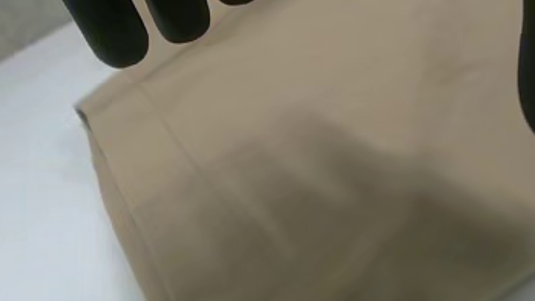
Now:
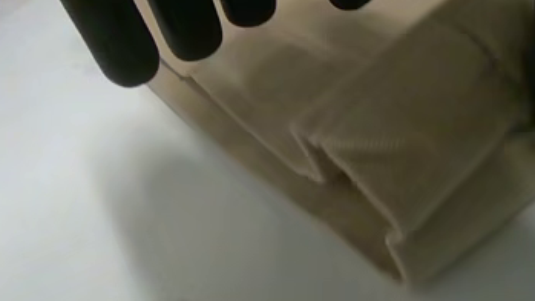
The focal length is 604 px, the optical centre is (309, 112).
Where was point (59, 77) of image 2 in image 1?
[51, 150]
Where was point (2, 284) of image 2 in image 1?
out of view
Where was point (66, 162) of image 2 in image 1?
[46, 234]
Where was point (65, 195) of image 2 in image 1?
[40, 267]
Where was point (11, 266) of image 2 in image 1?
out of view
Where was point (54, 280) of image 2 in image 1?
out of view
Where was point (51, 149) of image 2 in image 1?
[34, 220]
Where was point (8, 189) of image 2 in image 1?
out of view
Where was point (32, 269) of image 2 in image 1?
out of view
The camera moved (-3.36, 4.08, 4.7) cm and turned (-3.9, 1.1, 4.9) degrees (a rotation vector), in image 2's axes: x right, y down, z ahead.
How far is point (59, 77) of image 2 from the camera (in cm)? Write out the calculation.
Same point in image 1: (51, 150)
Lens distortion: small
Corrected for the turn = (51, 150) rotated by (3.9, -1.1, -4.9) degrees = (41, 132)
Disparity in y = 132 - 77 = 55 px
Pixels from centre = 132 - 112 = 20 px
Depth = (focal length * move down - pixels from centre * move ahead) / disparity = (604 * 4.08 - 20 * 4.7) / 55 = (2464.32 - 94) / 55 = 2370.32 / 55 = 43.1 cm
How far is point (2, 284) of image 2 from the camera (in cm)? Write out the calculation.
Same point in image 1: out of view, so can't triangulate
Depth by eye ~ 31.2 cm
